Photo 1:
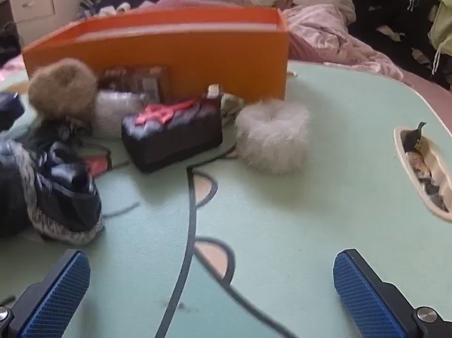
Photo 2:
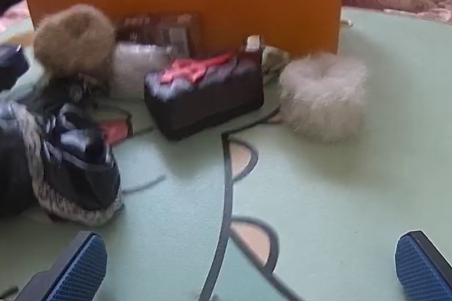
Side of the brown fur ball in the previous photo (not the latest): left.
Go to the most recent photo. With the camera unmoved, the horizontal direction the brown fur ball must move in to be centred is right.
